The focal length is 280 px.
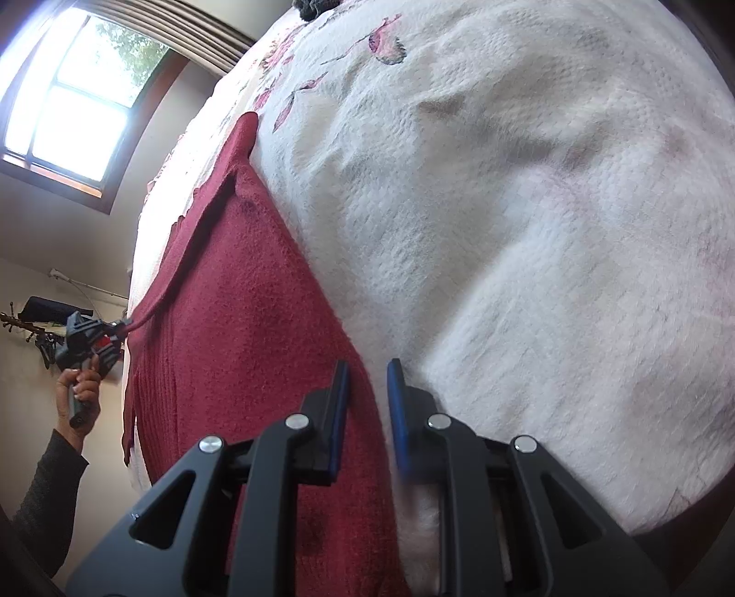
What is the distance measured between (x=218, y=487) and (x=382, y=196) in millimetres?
127

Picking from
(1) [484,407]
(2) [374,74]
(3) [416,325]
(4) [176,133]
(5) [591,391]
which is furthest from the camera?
(4) [176,133]

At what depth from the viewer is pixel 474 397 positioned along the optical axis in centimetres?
8.4

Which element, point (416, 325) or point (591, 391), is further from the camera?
point (416, 325)

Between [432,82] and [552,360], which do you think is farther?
[432,82]

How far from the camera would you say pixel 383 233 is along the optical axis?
12.1cm

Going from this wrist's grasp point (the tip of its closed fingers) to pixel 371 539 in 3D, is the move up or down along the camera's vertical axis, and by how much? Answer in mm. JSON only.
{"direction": "down", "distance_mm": 58}

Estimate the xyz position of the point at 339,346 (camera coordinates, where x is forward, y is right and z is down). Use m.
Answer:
(0.123, -0.013, 0.020)

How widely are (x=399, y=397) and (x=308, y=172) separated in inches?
5.62

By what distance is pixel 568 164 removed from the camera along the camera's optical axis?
0.078 m

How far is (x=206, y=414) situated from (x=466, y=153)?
239 millimetres

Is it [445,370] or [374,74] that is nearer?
[445,370]

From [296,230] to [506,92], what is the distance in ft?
0.447

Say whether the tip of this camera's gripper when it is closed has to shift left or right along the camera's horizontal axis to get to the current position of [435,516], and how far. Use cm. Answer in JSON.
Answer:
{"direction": "right", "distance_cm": 2.2}

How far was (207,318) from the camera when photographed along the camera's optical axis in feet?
0.701

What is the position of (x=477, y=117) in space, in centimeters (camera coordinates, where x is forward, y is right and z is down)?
(10.1, 4.9, -8.3)

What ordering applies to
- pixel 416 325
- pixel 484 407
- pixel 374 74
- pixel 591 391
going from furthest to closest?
pixel 374 74, pixel 416 325, pixel 484 407, pixel 591 391

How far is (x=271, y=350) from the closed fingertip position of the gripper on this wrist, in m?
0.059

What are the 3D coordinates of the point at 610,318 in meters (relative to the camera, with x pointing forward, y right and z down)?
(0.062, 0.072, 0.005)

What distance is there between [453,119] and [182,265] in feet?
1.080

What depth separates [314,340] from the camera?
131 millimetres

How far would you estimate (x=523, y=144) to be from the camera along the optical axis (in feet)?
0.292

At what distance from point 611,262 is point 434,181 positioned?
0.077 meters

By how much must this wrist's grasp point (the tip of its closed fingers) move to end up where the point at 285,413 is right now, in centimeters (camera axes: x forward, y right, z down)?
(0.3, -4.4, 2.0)

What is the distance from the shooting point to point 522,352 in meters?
0.078

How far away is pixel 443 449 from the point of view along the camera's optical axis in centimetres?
6.7

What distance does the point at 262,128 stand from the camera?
0.252m
